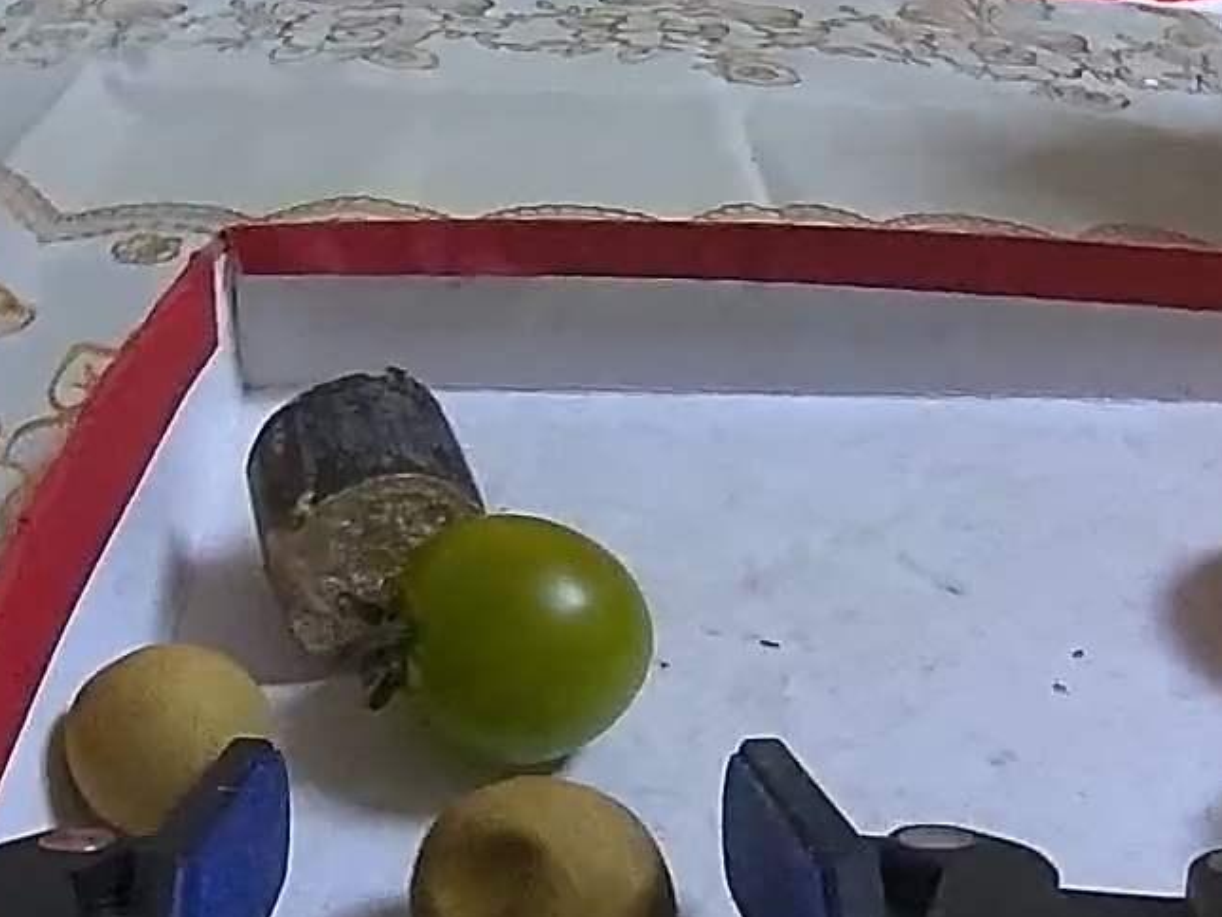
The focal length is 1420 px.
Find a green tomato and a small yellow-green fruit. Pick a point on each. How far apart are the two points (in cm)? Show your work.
Green tomato: pixel (525, 628), depth ≈ 18.1 cm
Small yellow-green fruit: pixel (546, 910), depth ≈ 14.6 cm
Difference across the image ≈ 2.6 cm
Depth difference = 18.1 - 14.6 = 3.5 cm
Distance = sqrt(difference across the image^2 + depth difference^2) = sqrt(2.6^2 + 3.5^2) = 4.4 cm
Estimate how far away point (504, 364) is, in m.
0.274
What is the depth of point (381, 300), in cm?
26.9
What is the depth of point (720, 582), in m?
0.231
